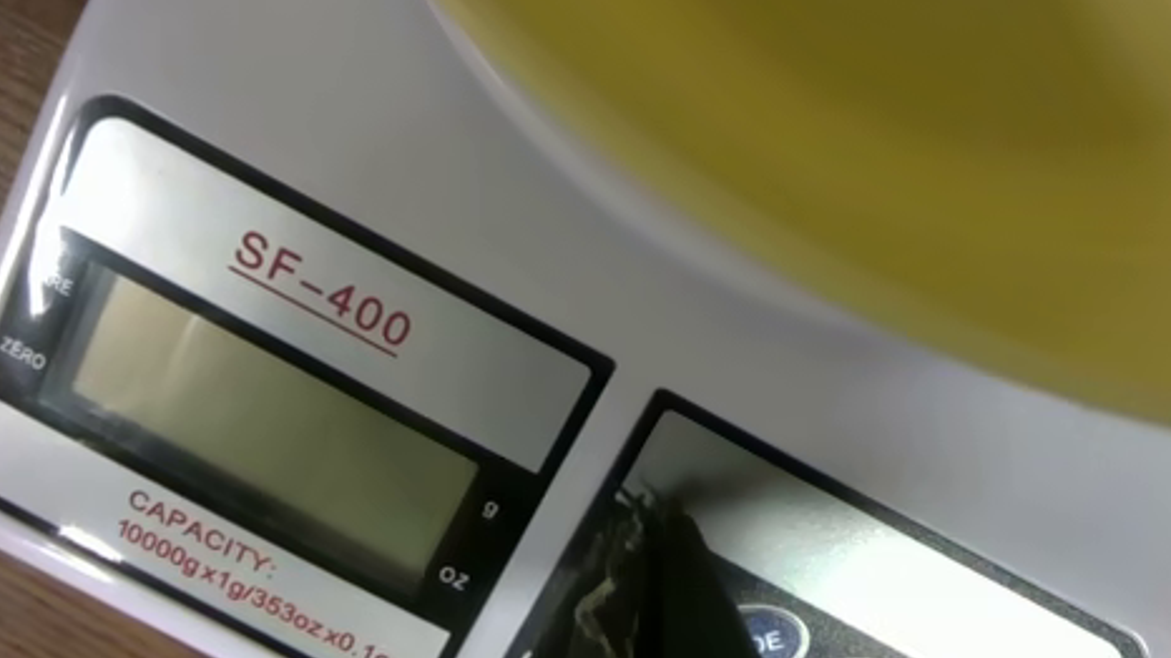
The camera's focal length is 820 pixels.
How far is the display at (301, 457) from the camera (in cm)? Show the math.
Real size ≈ 5.1 cm
Edge pixels: (72, 335), (442, 532)
Apparent size = √((442 − 72)² + (532 − 335)²) = 419 px
Depth = focal length × real size ÷ apparent size = 820 × 5.1 ÷ 419 = 10.0 cm
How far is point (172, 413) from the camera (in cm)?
9.9
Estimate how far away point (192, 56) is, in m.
0.092
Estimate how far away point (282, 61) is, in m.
0.092
